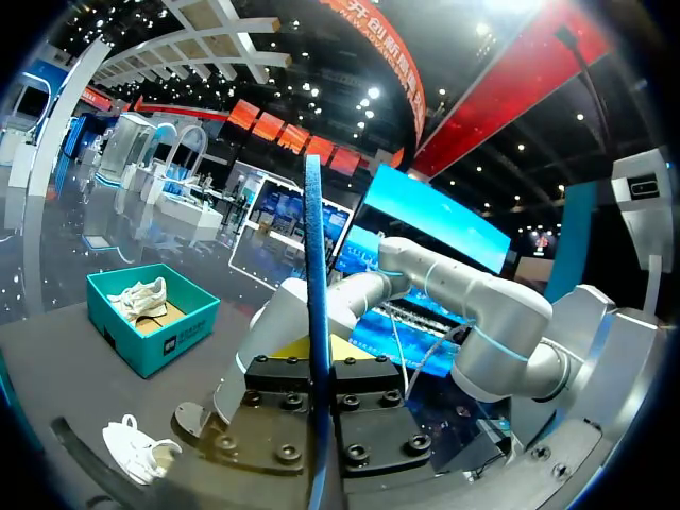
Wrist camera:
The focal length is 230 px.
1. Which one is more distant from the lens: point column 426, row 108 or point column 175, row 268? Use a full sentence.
Between point column 426, row 108 and point column 175, row 268, the one lying at greater depth is point column 426, row 108.
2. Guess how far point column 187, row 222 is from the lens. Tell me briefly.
Point column 187, row 222 sits 4.33 meters from the camera.
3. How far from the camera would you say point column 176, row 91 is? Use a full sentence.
From the viewpoint of this photo, point column 176, row 91 is 5.14 meters away.
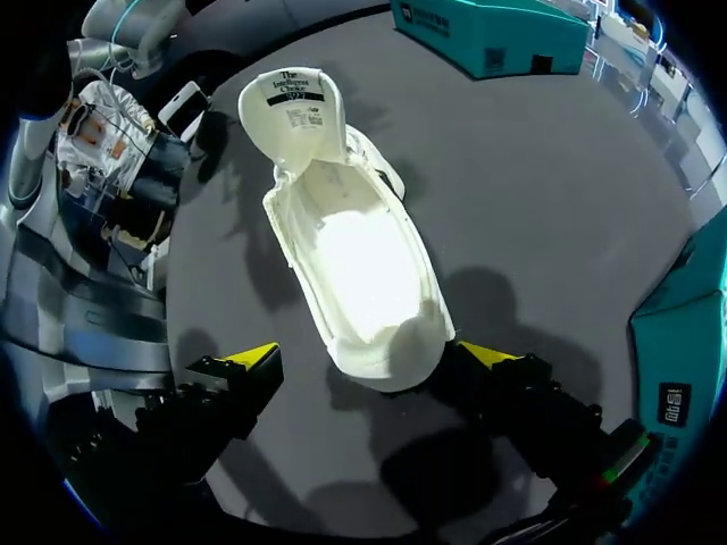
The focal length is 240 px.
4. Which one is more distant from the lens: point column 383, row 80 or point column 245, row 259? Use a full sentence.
Between point column 383, row 80 and point column 245, row 259, the one lying at greater depth is point column 383, row 80.
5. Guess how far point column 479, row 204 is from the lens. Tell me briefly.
Point column 479, row 204 sits 0.22 meters from the camera.
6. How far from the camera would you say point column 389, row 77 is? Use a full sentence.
From the viewpoint of this photo, point column 389, row 77 is 0.32 meters away.
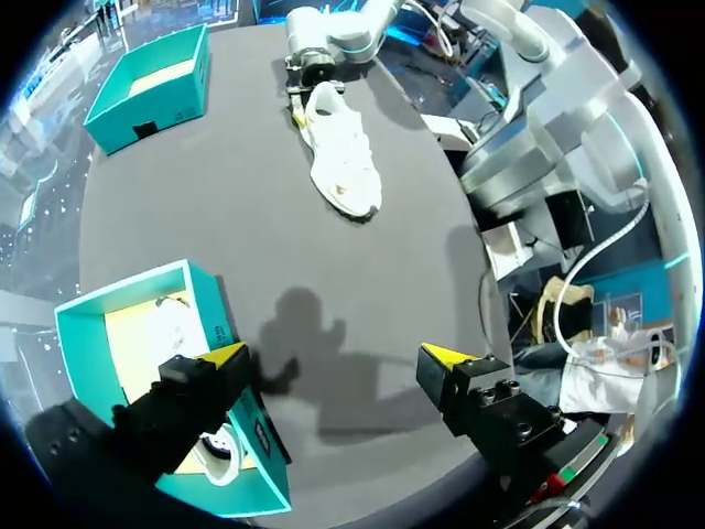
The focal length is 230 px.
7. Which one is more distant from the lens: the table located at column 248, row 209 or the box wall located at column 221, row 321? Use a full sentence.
Between the table located at column 248, row 209 and the box wall located at column 221, row 321, the one lying at greater depth is the table.
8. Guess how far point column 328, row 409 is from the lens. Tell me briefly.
Point column 328, row 409 sits 0.36 meters from the camera.
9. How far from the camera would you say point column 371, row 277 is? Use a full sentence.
From the viewpoint of this photo, point column 371, row 277 is 0.43 meters away.
